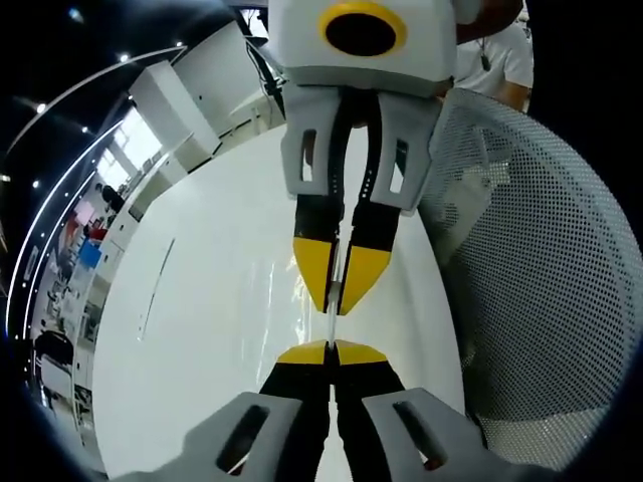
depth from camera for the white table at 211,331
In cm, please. 27.6 cm.
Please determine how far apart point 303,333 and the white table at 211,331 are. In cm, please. 16.3 cm.
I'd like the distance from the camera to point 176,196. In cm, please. 72.9 cm.
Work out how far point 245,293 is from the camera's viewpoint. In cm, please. 29.7 cm.
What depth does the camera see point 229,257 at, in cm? 35.6 cm.
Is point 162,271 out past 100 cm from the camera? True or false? False.
